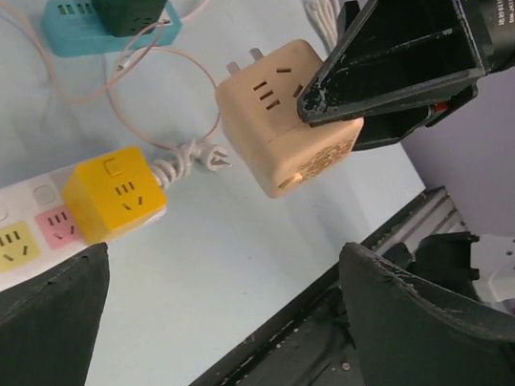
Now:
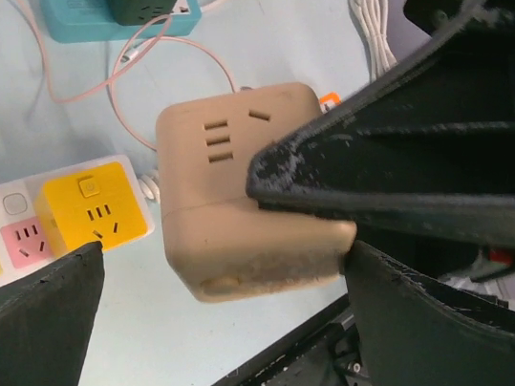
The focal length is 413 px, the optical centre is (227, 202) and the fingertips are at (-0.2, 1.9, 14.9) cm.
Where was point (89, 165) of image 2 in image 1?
[108, 152]
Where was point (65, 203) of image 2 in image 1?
[95, 183]
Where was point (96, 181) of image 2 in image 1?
[118, 162]
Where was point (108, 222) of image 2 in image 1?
[133, 196]
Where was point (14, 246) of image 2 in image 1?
[48, 230]
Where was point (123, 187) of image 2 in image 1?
[142, 166]
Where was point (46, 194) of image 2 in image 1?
[77, 176]
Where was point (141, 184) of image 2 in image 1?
[152, 169]
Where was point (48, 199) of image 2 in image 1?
[79, 180]
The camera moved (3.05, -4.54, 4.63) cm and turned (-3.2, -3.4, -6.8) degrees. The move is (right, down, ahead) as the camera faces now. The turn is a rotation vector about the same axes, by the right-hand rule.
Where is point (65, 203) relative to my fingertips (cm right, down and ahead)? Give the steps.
Match in image 1: (95, 183)
Lens distortion: small
Without the rotation = (95, 183) rotated by (3.2, 3.4, 6.8) degrees = (125, 146)
Disparity in x = 125 − 65 = 60 px
Pixels from centre = 125 − 227 = -102 px
Depth = (focal length × move right − pixels from centre × move ahead) ÷ disparity = (413 × 3.05 − (-102) × 4.63) ÷ 60 = (1259.65 − (-472.26)) ÷ 60 = 1731.91 ÷ 60 = 28.9 cm
Right of the camera = (x − centre x) × depth ÷ focal length = (65 − 227) × 28.9 ÷ 413 = -11.3 cm
Down from the camera = (y − centre y) × depth ÷ focal length = (203 − 202) × 28.9 ÷ 413 = 0.1 cm
Offset = (right, down, depth) − fingertips = (-11.3, 0.1, 28.9) − (-0.2, 1.9, 14.9) = (-11.1, -1.8, 14.0) cm
Would the fingertips close on that exact spot? no
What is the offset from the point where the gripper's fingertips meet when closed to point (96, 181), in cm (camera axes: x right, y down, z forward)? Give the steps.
Match in image 1: (118, 162)
Lens distortion: small
Without the rotation = (118, 162) rotated by (3.2, 3.4, 6.8) degrees = (150, 128)
Disparity in x = 150 − 96 = 54 px
Pixels from centre = 150 − 227 = -77 px
Depth = (focal length × move right − pixels from centre × move ahead) ÷ disparity = (413 × 3.05 − (-77) × 4.63) ÷ 54 = (1259.65 − (-356.51)) ÷ 54 = 1616.16 ÷ 54 = 29.9 cm
Right of the camera = (x − centre x) × depth ÷ focal length = (96 − 227) × 29.9 ÷ 413 = -9.5 cm
Down from the camera = (y − centre y) × depth ÷ focal length = (181 − 202) × 29.9 ÷ 413 = -1.5 cm
Offset = (right, down, depth) − fingertips = (-9.5, -1.5, 29.9) − (-0.2, 1.9, 14.9) = (-9.3, -3.4, 15.0) cm
Would the fingertips close on that exact spot? no
